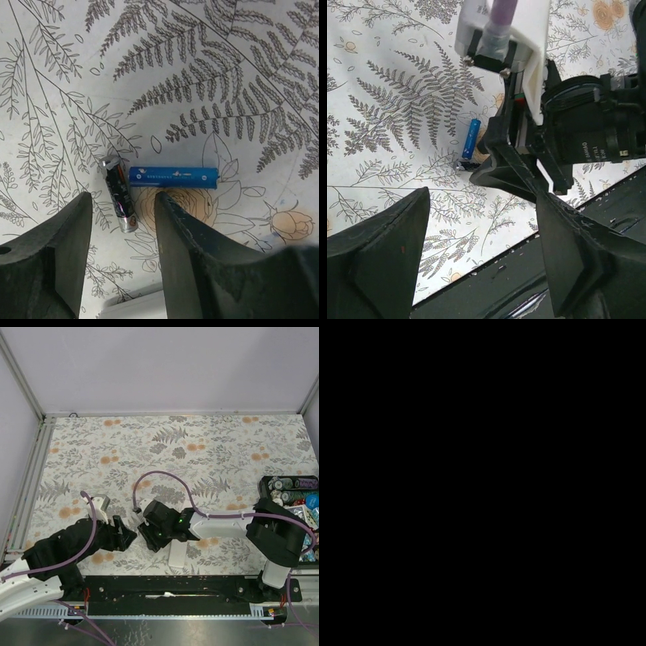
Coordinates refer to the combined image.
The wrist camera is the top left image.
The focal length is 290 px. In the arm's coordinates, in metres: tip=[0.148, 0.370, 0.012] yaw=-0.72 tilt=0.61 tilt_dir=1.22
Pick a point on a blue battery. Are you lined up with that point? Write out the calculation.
Blue battery: at (173, 177)
Going straight down, the gripper lands at: (122, 197)
Error right in the picture ≈ 0.026 m
Error up in the picture ≈ 0.015 m
Picture right, in the arm's axes = (cos(yaw), sin(yaw)) = (cos(-0.72), sin(-0.72)) = (0.752, -0.659)
Picture up, in the arm's axes = (-sin(yaw), cos(yaw)) = (0.659, 0.752)
Move = error right * picture right + error up * picture up = 0.026 * (0.752, -0.659) + 0.015 * (0.659, 0.752) = (0.029, -0.006) m
Target = tip + move = (0.148, 0.370) + (0.029, -0.006) = (0.177, 0.364) m
Length of the move = sqrt(0.029^2 + (-0.006)^2) = 0.030 m
Lined up (within 0.02 m)? 0.030 >= 0.02, so no
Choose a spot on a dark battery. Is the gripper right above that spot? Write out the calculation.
Dark battery: at (119, 189)
Going straight down, the gripper lands at: (122, 197)
Error right in the picture ≈ 0.000 m
Error up in the picture ≈ 0.005 m
Picture right, in the arm's axes = (cos(yaw), sin(yaw)) = (cos(-0.72), sin(-0.72)) = (0.752, -0.659)
Picture up, in the arm's axes = (-sin(yaw), cos(yaw)) = (0.659, 0.752)
Move = error right * picture right + error up * picture up = 0.000 * (0.752, -0.659) + 0.005 * (0.659, 0.752) = (0.003, 0.004) m
Target = tip + move = (0.148, 0.370) + (0.003, 0.004) = (0.151, 0.374) m
Length of the move = sqrt(0.003^2 + 0.004^2) = 0.005 m
Lined up (within 0.02 m)? 0.005 < 0.02, so yes
